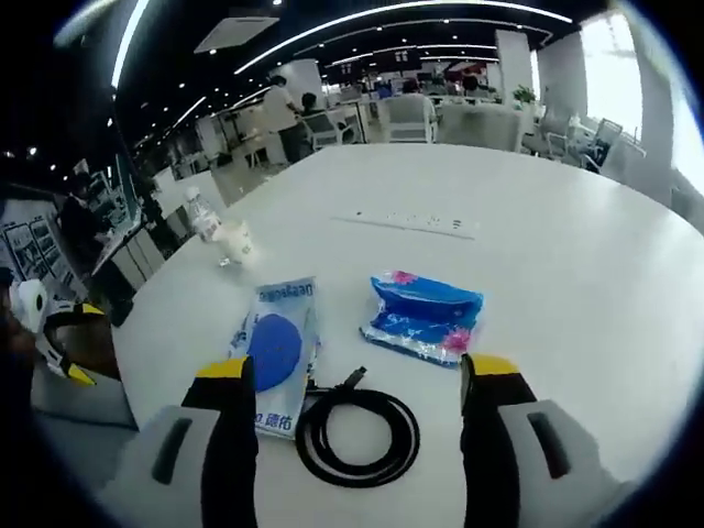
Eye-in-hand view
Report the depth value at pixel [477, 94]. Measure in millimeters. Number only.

3430

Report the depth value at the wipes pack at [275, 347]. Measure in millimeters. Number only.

256

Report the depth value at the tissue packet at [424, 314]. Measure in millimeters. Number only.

243

